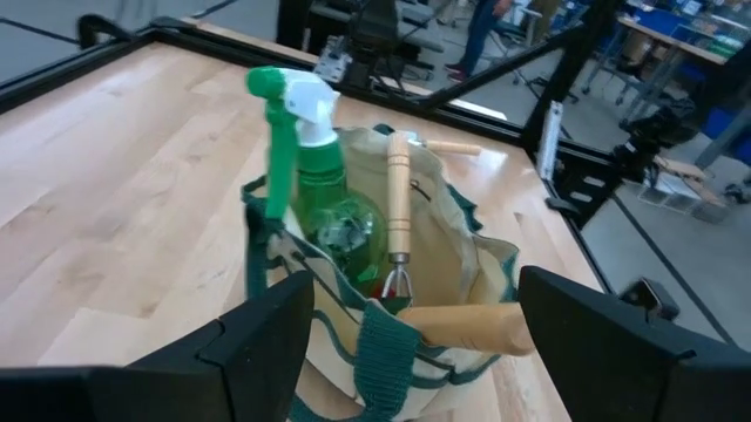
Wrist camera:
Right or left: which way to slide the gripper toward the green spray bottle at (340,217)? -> left
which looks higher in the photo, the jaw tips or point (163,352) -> the jaw tips
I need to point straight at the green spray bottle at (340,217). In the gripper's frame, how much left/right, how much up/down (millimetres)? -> left: 35mm / down: 31mm
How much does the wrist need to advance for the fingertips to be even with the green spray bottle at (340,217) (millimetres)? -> ~136mm
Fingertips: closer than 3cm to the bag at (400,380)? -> no
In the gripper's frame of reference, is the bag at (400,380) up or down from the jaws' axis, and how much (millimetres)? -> down: 50mm
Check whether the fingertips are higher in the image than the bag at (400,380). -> yes
